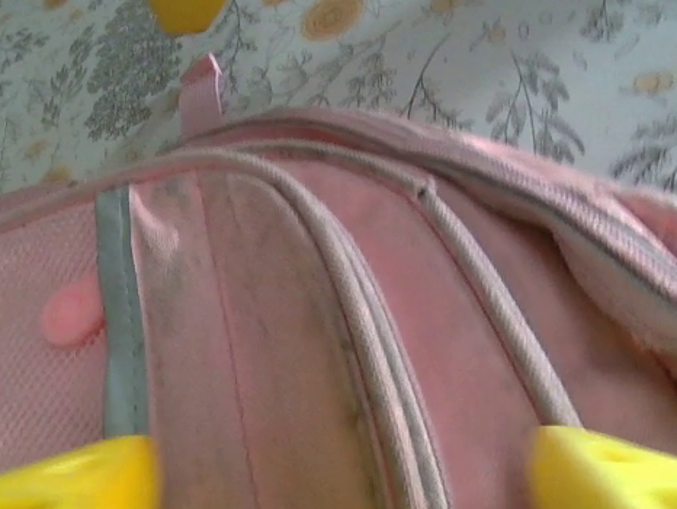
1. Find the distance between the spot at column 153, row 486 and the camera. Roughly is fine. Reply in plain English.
I'd say 4 in.
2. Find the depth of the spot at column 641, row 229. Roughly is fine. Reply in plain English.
Looks like 5 in.
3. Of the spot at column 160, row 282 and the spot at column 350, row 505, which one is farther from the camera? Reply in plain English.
I'd go with the spot at column 160, row 282.
